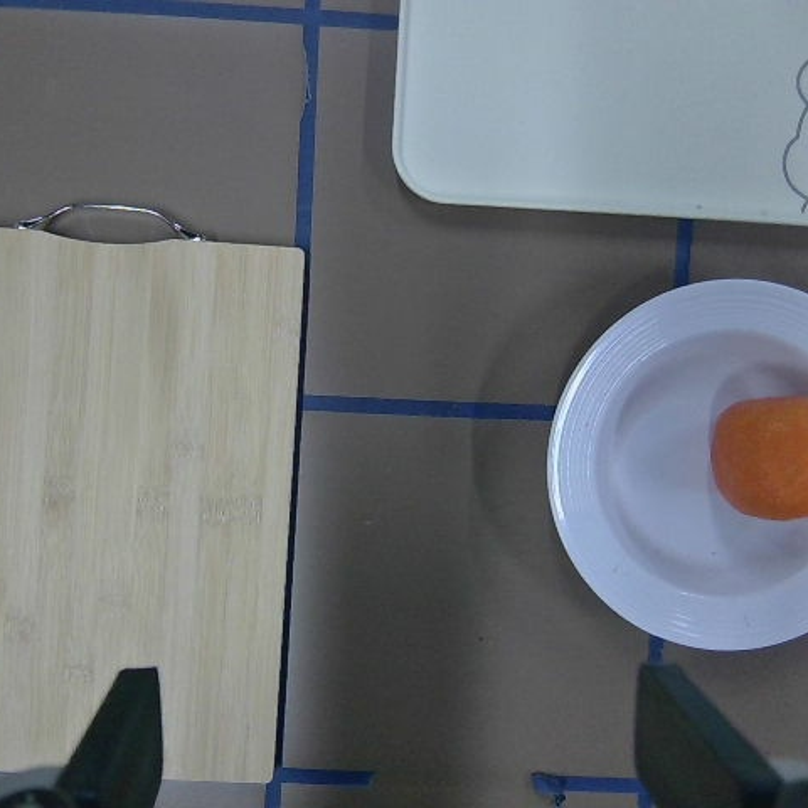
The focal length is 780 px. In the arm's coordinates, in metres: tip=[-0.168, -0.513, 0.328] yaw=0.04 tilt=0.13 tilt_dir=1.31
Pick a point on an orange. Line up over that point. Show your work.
Orange: pixel (781, 450)
Going straight down, the gripper lands at: (336, 504)
Gap right in the picture ~ 0.244 m
Gap up in the picture ~ 0.031 m
Picture right, in the arm's axes = (cos(yaw), sin(yaw)) = (cos(0.04), sin(0.04)) = (0.999, 0.040)
Picture up, in the arm's axes = (-sin(yaw), cos(yaw)) = (-0.040, 0.999)
Move = gap right * picture right + gap up * picture up = 0.244 * (0.999, 0.040) + 0.031 * (-0.040, 0.999) = (0.243, 0.041) m
New position = tip + move = (-0.168, -0.513) + (0.243, 0.041) = (0.075, -0.472) m
Length of the move = sqrt(0.243**2 + 0.041**2) = 0.246 m
Lined up already (within 0.02 m)? 0.246 >= 0.02, so no
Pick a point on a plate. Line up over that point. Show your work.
Plate: pixel (702, 573)
Going straight down, the gripper lands at: (336, 504)
Gap right in the picture ~ 0.225 m
Gap up in the picture ~ -0.047 m
Picture right, in the arm's axes = (cos(yaw), sin(yaw)) = (cos(0.04), sin(0.04)) = (0.999, 0.040)
Picture up, in the arm's axes = (-sin(yaw), cos(yaw)) = (-0.040, 0.999)
Move = gap right * picture right + gap up * picture up = 0.225 * (0.999, 0.040) + (-0.047) * (-0.040, 0.999) = (0.227, -0.038) m
New position = tip + move = (-0.168, -0.513) + (0.227, -0.038) = (0.059, -0.551) m
Length of the move = sqrt(0.227**2 + (-0.038)**2) = 0.230 m
Lined up already (within 0.02 m)? 0.230 >= 0.02, so no
